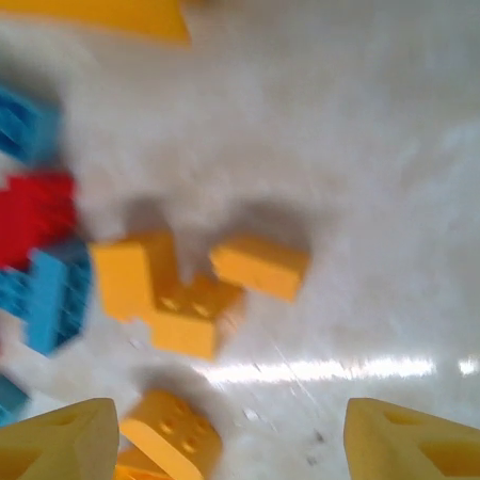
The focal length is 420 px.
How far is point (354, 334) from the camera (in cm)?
21.3
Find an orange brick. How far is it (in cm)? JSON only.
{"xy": [166, 449], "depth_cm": 23.2}
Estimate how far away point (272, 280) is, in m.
0.186
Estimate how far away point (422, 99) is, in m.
0.177
